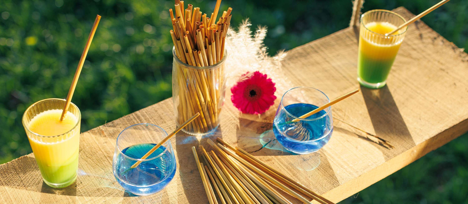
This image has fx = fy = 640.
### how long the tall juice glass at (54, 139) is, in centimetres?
Around 11.6 centimetres long.

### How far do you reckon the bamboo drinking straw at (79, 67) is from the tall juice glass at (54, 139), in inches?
I'd say 3.9 inches.

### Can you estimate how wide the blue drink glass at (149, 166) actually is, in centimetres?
Maybe 9.5 centimetres.

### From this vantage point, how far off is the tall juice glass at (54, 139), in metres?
Around 0.799 metres.

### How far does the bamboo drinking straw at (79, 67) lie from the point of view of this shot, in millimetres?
I'd estimate 783 millimetres.

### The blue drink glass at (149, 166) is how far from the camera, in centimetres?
I'd estimate 84.9 centimetres.

